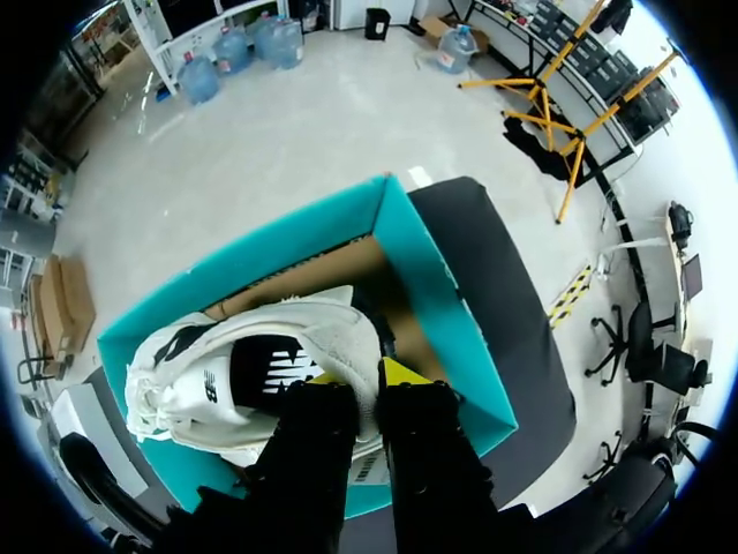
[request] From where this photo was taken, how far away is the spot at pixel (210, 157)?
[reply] 115.6 cm
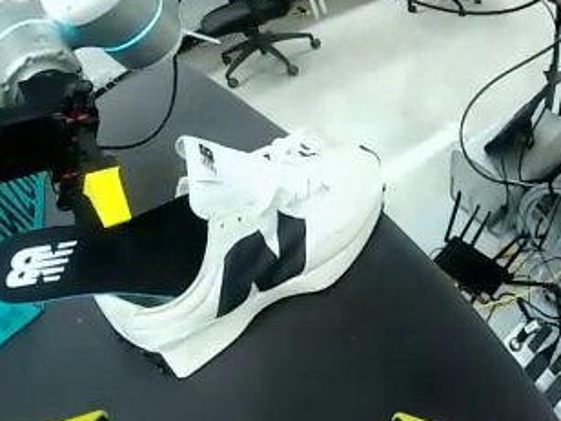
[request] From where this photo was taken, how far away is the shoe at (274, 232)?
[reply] 31.1 cm
